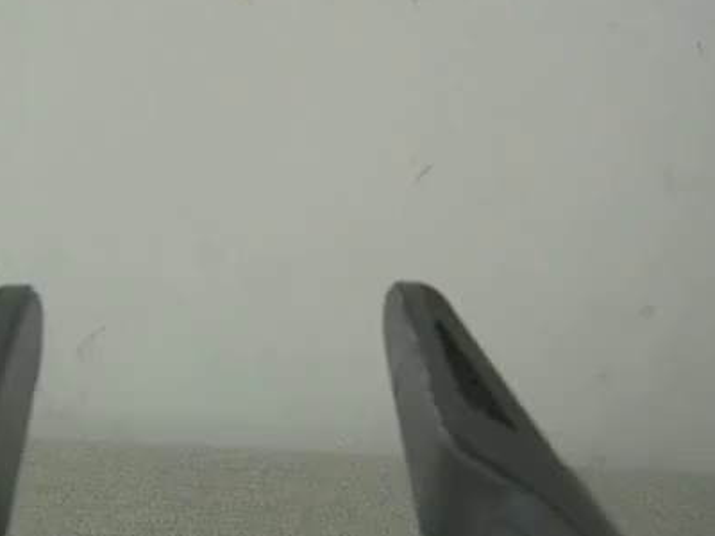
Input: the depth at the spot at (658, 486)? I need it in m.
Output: 0.459 metres
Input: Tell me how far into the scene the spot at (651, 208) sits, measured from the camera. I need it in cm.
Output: 55.9 centimetres
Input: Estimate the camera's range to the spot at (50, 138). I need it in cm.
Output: 49.7 centimetres
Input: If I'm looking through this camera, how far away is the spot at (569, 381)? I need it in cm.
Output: 60.3 centimetres
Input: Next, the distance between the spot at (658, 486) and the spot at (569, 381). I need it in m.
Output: 0.148 metres
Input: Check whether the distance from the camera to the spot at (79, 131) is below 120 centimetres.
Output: yes
